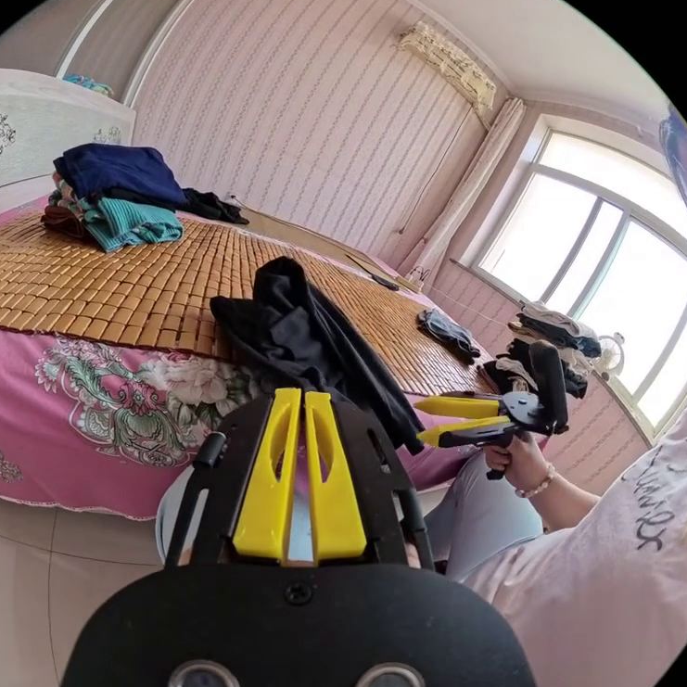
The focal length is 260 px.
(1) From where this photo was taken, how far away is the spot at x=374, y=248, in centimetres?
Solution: Around 262.2 cm.
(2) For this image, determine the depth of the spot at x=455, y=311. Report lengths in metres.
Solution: Around 2.355 m.
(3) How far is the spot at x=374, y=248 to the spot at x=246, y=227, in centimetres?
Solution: Around 166.0 cm.
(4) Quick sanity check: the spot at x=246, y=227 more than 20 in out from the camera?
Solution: Yes.
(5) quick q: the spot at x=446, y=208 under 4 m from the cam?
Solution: Yes.
